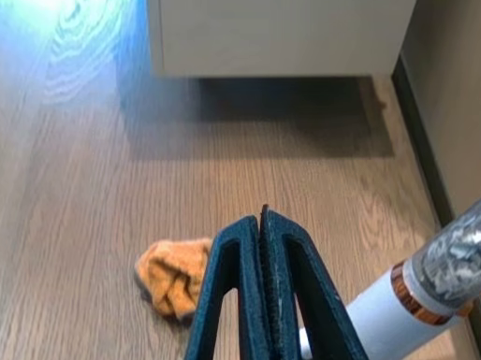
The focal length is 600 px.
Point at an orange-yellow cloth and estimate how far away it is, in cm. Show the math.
Location: (169, 267)
Edge pixels: (159, 312), (177, 241)
Size in the image = sqrt((177 - 159)^2 + (312 - 241)^2) = 73 px
Actual size ≈ 9.6 cm
Depth = focal length * actual size / size in the image = 600 * 9.6 / 73 = 78.9 cm
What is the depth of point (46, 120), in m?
1.029
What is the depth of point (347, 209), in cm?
93.5
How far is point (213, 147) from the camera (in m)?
1.006
